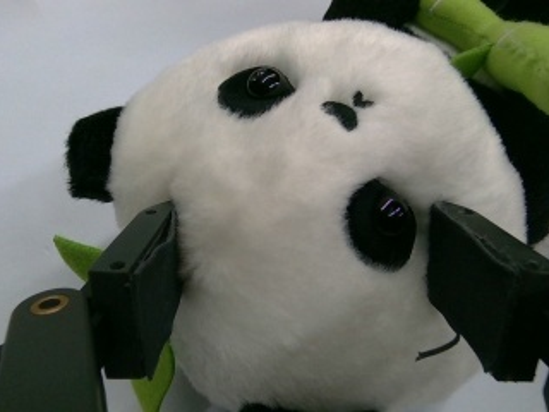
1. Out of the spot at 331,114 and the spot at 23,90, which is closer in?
Closer: the spot at 331,114
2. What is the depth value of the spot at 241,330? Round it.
That's 0.10 meters.
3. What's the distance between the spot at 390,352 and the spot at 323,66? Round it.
approx 0.08 meters
